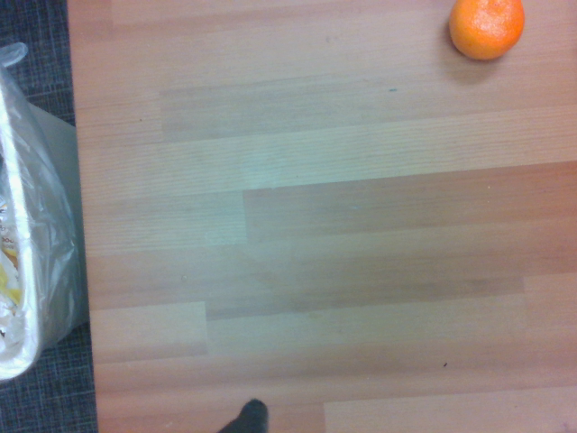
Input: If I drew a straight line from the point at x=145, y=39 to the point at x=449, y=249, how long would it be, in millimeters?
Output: Around 291 mm, point to point.
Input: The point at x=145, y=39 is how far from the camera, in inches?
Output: It's roughly 17.2 in from the lens.
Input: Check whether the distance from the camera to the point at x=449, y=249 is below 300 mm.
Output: no
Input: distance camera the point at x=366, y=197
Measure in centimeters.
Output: Depth: 42.7 cm.
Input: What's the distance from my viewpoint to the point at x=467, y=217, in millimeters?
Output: The depth is 424 mm.
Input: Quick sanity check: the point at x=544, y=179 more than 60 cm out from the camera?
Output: no
